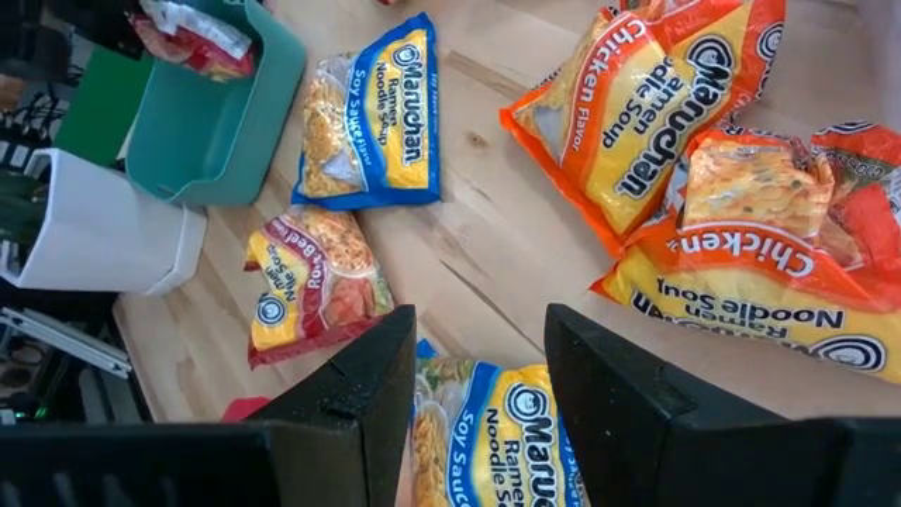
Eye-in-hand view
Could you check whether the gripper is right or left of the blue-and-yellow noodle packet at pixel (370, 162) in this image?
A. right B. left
A
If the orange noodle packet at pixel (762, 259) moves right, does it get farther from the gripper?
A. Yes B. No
A
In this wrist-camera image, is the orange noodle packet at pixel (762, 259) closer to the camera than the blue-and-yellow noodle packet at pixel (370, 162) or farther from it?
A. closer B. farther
A
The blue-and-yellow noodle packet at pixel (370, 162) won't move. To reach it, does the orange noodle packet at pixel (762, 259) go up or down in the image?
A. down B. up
B
